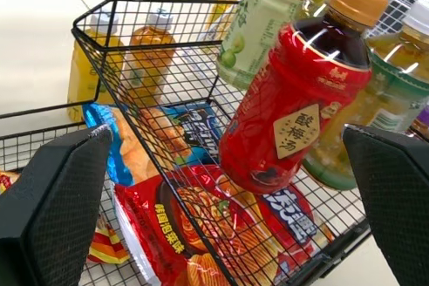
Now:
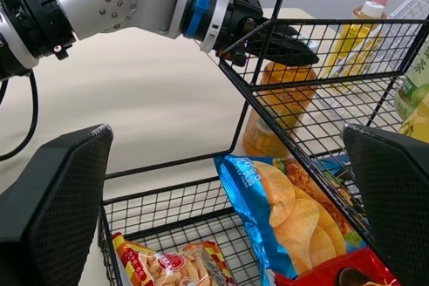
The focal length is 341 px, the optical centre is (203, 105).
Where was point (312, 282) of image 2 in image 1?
[143, 189]
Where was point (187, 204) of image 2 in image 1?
hidden
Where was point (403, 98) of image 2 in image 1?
[215, 59]
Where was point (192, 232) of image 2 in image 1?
hidden
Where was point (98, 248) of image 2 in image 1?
out of view
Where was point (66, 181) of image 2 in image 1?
on the gripper
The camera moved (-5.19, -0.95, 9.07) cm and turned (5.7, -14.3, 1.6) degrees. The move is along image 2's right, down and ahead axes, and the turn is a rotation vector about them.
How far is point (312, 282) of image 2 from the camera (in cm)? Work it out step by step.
Match in image 1: (143, 189)
Lens distortion: small
With the camera's turn undone = (143, 189) rotated by (-5.7, 14.3, -1.6) degrees = (231, 225)
Shift in x = 231 − 312 = -81 px
Pixels from centre = 231 − 203 = 28 px
Depth = (focal length × move right − pixels from centre × move ahead) ÷ shift = (341 × (-5.19) − 28 × 9.07) ÷ (-81) = (-1769.79 − 253.96) ÷ (-81) = -2023.75 ÷ (-81) = 25.0 cm
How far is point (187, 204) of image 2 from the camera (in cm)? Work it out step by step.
Match in image 1: hidden, so can't triangulate
Estimated depth ≈ 35.8 cm
